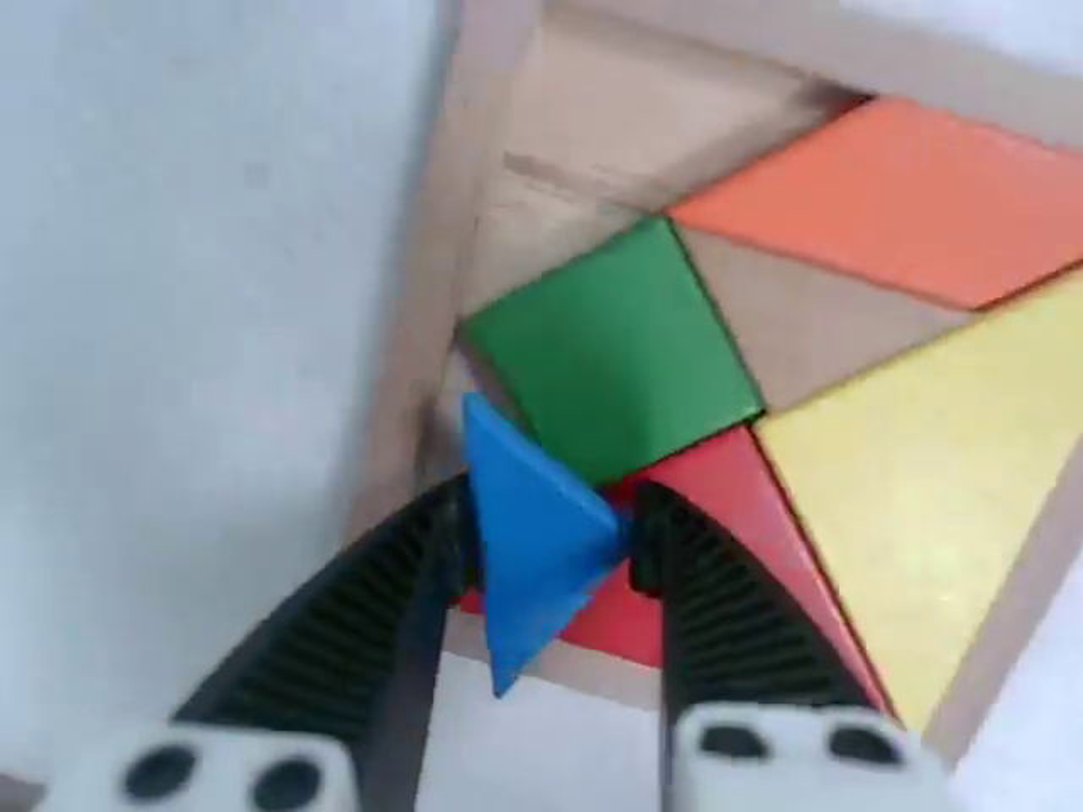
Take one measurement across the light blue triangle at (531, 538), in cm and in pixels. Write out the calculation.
True span ≈ 2.3 cm
Opposite edges: (480, 545), (624, 527)
Apparent span = √((624 − 480)² + (545 − 527)²) = 145 px
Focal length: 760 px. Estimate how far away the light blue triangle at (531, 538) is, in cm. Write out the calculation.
Depth = focal length × true span ÷ apparent span = 760 × 2.3 ÷ 145 = 12.1 cm
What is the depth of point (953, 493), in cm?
12.1
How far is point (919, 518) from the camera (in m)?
0.122
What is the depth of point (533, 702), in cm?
15.0
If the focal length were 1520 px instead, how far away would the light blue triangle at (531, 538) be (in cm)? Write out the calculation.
Depth = focal length × true span ÷ apparent span = 1520 × 2.3 ÷ 145 = 24.1 cm
